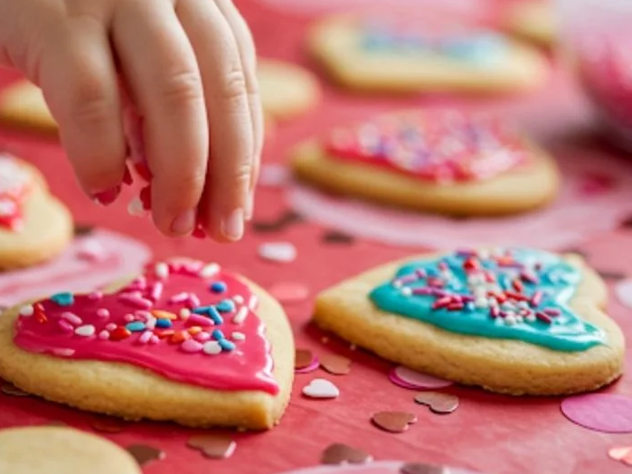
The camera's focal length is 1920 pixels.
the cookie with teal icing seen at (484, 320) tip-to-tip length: 7 centimeters.
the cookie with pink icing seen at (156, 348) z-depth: 39 centimeters.
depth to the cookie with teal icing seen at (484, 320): 41 centimeters.
